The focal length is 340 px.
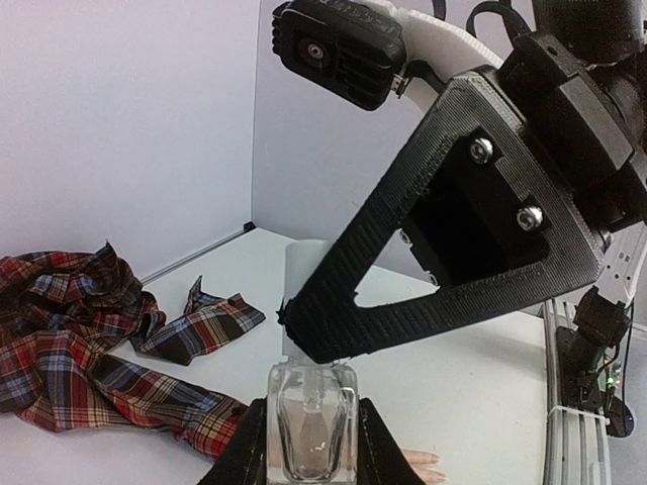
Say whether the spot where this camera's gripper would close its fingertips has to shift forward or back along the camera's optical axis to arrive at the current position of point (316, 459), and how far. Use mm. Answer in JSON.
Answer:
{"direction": "back", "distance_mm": 29}

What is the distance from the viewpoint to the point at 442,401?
40.0cm

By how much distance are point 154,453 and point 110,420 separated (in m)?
0.060

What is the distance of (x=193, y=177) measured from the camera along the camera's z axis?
2.303 ft

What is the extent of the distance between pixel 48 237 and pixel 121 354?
22.4 centimetres

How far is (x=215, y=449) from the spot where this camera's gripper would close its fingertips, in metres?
0.265

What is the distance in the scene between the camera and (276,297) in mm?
602

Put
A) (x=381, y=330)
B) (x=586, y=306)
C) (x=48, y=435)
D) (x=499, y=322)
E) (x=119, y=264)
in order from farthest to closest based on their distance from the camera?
(x=499, y=322) → (x=119, y=264) → (x=586, y=306) → (x=48, y=435) → (x=381, y=330)

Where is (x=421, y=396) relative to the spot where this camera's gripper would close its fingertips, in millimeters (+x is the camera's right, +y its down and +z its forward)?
(141, 161, 317)

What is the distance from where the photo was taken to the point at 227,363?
44.7 cm

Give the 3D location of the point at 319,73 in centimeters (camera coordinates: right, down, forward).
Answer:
(0.2, -6.9, 13.4)

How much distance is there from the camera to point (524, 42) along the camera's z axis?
69 millimetres

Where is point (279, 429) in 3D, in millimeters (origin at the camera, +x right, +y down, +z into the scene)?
(-8, 45, 71)

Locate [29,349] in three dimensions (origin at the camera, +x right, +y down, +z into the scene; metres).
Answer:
(-0.359, 0.142, 0.315)

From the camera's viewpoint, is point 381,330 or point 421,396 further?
point 421,396

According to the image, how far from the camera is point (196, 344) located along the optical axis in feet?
1.456

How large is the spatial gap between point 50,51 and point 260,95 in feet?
1.683

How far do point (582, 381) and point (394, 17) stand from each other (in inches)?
21.88

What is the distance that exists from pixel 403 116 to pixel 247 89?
0.379m

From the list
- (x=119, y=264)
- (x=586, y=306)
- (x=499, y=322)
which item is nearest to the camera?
(x=586, y=306)

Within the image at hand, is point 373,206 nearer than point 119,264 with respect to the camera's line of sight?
Yes

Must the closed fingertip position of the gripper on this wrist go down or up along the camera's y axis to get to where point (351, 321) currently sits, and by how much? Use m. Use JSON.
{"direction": "up", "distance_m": 0.033}

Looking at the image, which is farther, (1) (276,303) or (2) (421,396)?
(1) (276,303)

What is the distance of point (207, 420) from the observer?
30.0 centimetres

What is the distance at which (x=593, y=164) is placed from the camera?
0.065 m

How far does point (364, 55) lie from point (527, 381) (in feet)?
1.703

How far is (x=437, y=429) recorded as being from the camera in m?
0.358
